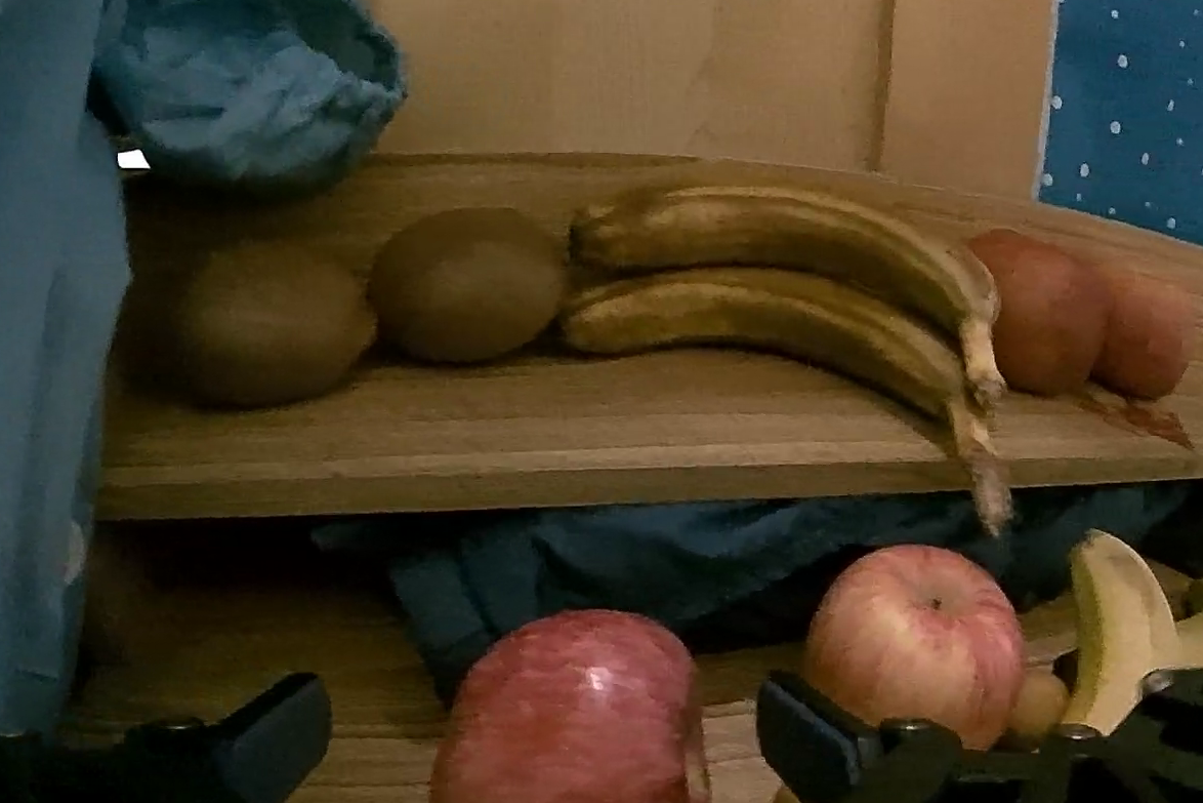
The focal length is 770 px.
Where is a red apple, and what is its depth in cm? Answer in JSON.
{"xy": [567, 766], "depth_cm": 12.5}
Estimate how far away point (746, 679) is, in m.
0.221
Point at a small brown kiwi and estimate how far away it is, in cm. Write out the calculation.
Location: (464, 284)
Edge pixels: (369, 286), (565, 286)
Apparent span = 565 - 369 = 196 px
Real span ≈ 6.1 cm
Depth = focal length · real span / apparent span = 770 · 6.1 / 196 = 24.0 cm
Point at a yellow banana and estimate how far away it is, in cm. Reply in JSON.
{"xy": [692, 225], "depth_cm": 23.3}
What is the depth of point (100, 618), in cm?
20.7
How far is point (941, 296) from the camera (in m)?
0.217
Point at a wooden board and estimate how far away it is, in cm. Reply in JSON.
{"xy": [669, 424], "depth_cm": 21.9}
